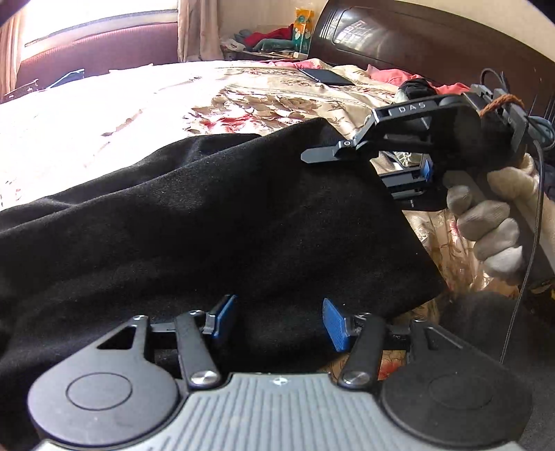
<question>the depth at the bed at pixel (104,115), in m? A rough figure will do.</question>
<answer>0.39 m</answer>
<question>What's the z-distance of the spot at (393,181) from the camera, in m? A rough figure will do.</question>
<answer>0.21 m</answer>
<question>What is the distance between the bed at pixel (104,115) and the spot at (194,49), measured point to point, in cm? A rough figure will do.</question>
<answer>169 cm</answer>
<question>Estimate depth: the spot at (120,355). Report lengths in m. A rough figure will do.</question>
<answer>0.06 m</answer>
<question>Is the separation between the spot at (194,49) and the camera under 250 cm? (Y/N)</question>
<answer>Y</answer>
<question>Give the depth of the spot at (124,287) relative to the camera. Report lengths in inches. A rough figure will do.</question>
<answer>6 in</answer>
